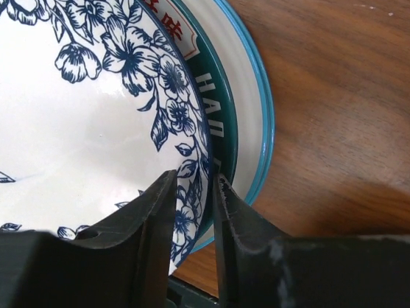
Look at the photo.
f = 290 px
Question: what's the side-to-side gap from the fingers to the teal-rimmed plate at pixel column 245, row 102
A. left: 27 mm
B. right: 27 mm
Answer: B

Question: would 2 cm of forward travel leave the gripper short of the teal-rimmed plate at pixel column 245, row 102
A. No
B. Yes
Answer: B

